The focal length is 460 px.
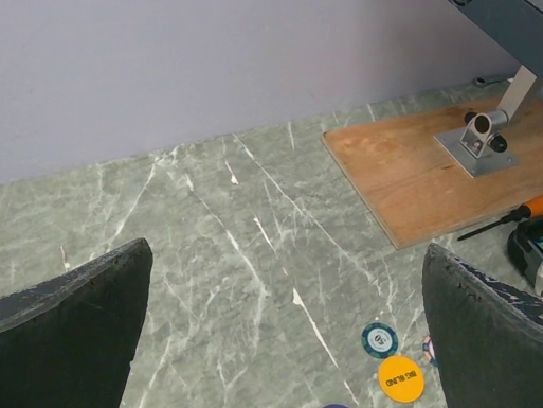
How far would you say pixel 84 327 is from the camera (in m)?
0.11

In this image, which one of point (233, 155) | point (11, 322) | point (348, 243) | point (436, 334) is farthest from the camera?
point (233, 155)

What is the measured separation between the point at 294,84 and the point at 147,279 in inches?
22.07

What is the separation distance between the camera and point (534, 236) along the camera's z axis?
21.69 inches

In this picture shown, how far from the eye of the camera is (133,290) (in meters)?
0.14

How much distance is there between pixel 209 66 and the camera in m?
0.59

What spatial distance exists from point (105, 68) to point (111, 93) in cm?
3.5

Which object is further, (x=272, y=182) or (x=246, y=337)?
(x=272, y=182)

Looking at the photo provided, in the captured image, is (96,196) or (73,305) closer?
(73,305)

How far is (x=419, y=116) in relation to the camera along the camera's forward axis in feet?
2.43

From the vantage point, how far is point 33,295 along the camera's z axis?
0.330 ft

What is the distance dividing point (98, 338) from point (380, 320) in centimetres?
43.4

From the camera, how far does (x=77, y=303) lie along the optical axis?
103 millimetres

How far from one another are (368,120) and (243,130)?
20.5cm

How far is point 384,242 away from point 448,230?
0.298ft

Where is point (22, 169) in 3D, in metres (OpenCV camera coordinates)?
(-0.308, -0.044, 0.589)

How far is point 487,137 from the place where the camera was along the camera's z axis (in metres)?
0.64

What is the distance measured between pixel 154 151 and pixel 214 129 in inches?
3.53

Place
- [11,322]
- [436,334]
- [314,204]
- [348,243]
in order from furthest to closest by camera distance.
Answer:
[314,204] → [348,243] → [436,334] → [11,322]

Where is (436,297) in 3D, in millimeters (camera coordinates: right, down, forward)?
(47, 27, 128)

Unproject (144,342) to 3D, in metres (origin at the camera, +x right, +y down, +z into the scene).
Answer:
(-0.126, 0.139, 0.471)

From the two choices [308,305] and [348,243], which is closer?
[308,305]

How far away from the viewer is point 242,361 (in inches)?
18.30
